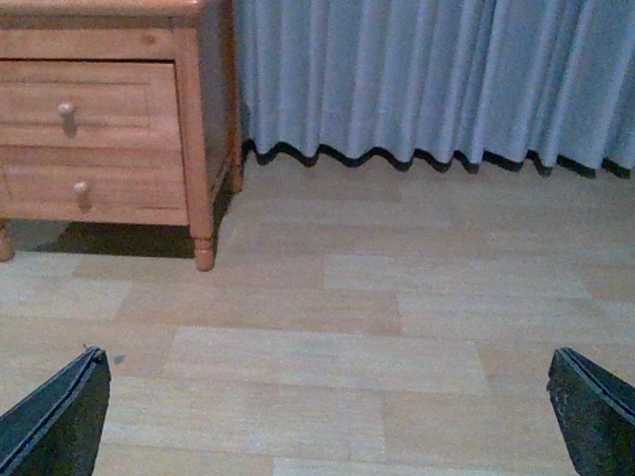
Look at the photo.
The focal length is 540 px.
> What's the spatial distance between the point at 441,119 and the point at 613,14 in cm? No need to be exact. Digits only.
40
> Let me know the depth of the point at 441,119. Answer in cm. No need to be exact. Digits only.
132
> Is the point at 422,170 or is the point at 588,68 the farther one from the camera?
point at 422,170
